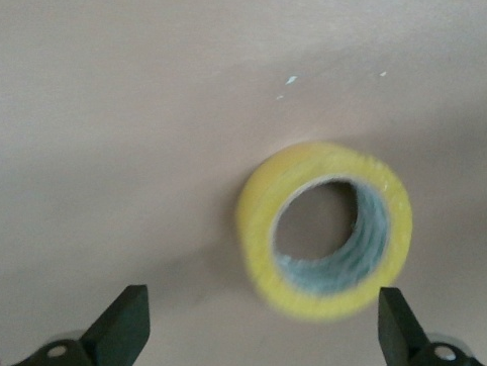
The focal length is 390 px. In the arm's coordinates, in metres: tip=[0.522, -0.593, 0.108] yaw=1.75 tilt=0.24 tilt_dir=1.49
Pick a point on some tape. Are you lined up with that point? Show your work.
Tape: pixel (257, 230)
Spot straight below the gripper: (243, 253)
Error right in the image ≈ 0.008 m
Error up in the image ≈ 0.014 m
Image right, in the arm's axes = (cos(yaw), sin(yaw)) = (cos(1.75), sin(1.75)) = (-0.178, 0.984)
Image up, in the arm's axes = (-sin(yaw), cos(yaw)) = (-0.984, -0.178)
Move = error right × image right + error up × image up = 0.008 × (-0.178, 0.984) + 0.014 × (-0.984, -0.178) = (-0.015, 0.005) m
Goal = tip + move = (0.522, -0.593) + (-0.015, 0.005) = (0.507, -0.588) m
Distance to move = √((-0.015)² + 0.005²) = 0.016 m
Lined up (within 0.02 m)? 0.016 < 0.02, so yes
